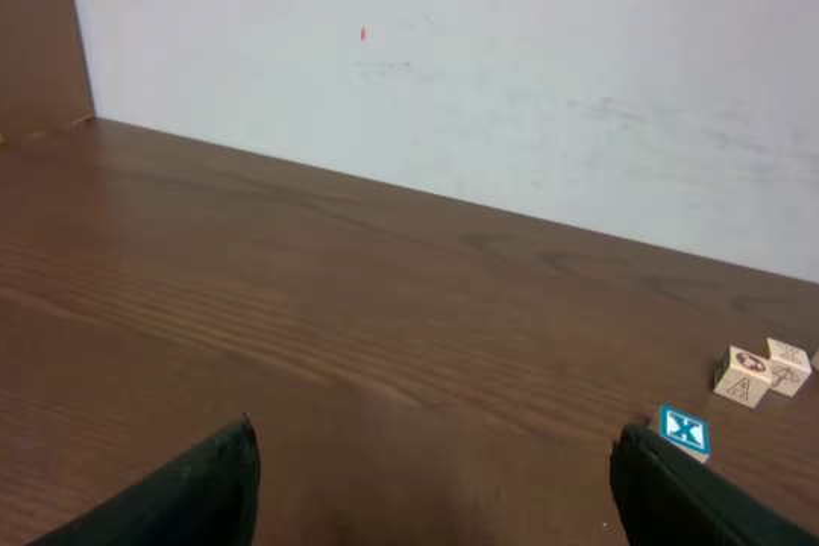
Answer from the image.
If you kept only the pixel columns with index below width / 2, would the blue-faced cube at pixel (681, 426) still be visible?
no
Would you be wrong to say the block at pixel (742, 373) is in neither the centre nor the right of the picture?
yes
